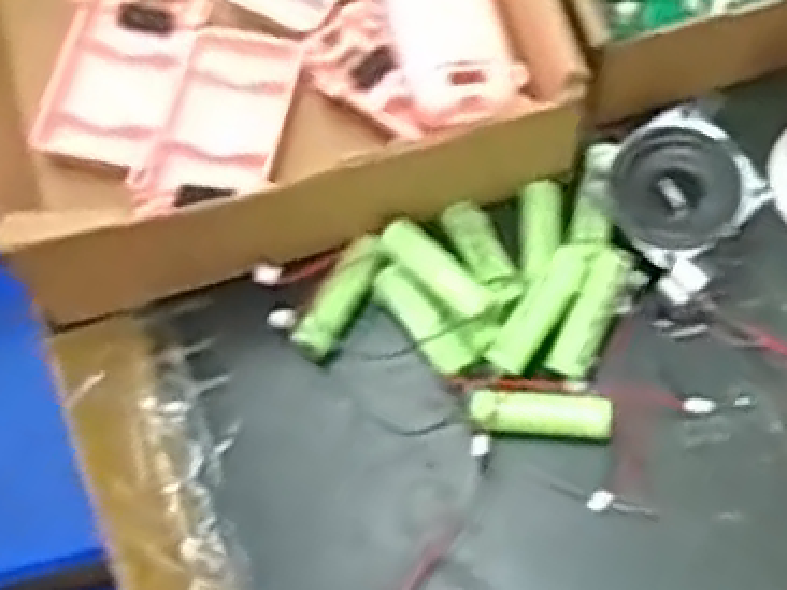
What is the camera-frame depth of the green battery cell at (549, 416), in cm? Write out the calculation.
Edge pixels: (467, 408), (614, 419)
Actual span across the view ≈ 5.4 cm
Apparent span = √((614 - 467)² + (419 - 408)²) = 147 px
Focal length ≈ 1230 px
Distance = focal length · actual span / apparent span = 1230 · 5.4 / 147 = 45.2 cm
